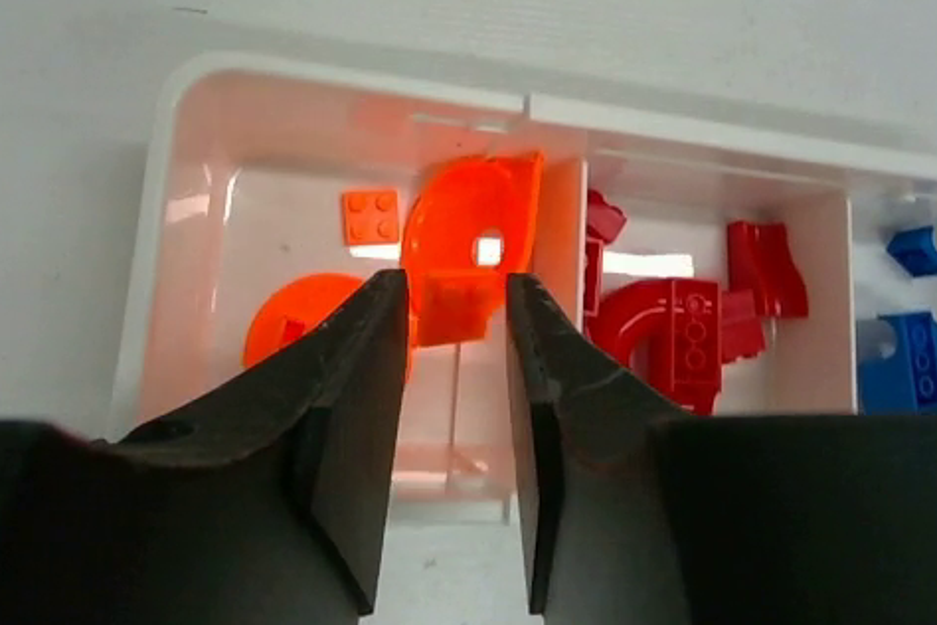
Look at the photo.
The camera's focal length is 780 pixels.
Query: How far off is the small square orange brick at pixel (370, 212) from the hand's fingertips? (in millimetres) Leave out the unit.
Result: 88
